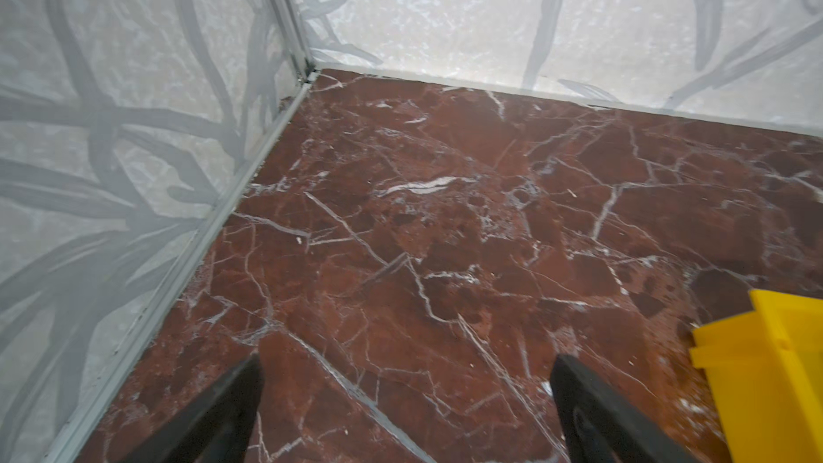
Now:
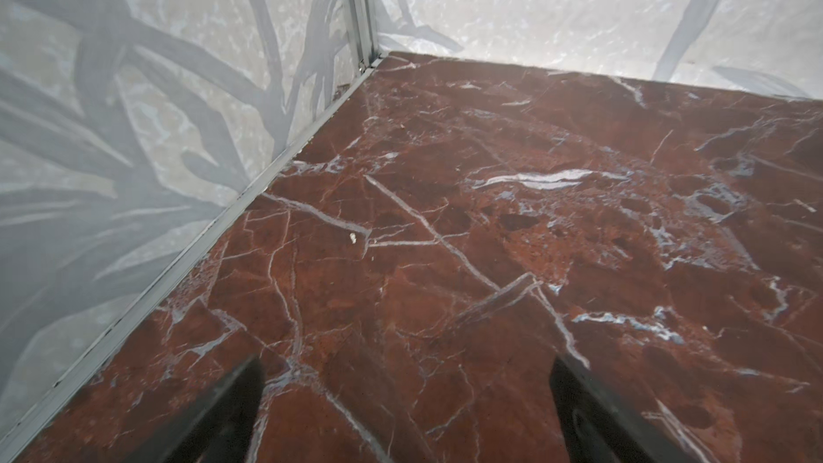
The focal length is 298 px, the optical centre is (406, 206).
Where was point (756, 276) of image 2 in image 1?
[528, 241]
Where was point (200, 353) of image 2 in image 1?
[212, 322]
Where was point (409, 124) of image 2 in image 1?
[336, 144]
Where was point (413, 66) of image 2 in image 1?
[340, 85]
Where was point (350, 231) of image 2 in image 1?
[297, 236]
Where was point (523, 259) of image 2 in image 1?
[403, 244]
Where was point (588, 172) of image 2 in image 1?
[453, 178]
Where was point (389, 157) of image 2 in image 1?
[321, 175]
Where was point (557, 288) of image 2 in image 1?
[420, 260]
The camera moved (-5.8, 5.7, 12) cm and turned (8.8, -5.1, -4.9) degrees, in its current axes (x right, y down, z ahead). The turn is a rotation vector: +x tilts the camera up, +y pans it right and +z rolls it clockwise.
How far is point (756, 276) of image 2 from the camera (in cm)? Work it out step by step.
Same point in image 1: (528, 241)
Lens distortion: small
Without the rotation = (528, 241) rotated by (-8.8, 5.1, 4.9) degrees = (559, 304)
Parallax in x = 559 − 756 = -197 px
Pixels from centre = 559 − 406 = 153 px
Depth = (focal length × move right − pixels from centre × move ahead) ÷ parallax = (298 × (-5.8) − 153 × 12) ÷ (-197) = (-1728.4 − 1836) ÷ (-197) = -3564.4 ÷ (-197) = 18.1 cm
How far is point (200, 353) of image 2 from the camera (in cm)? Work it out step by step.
Same point in image 1: (212, 322)
Lens distortion: small, but non-square pixels can throw off triangulation
Depth by eye ≈ 17.2 cm
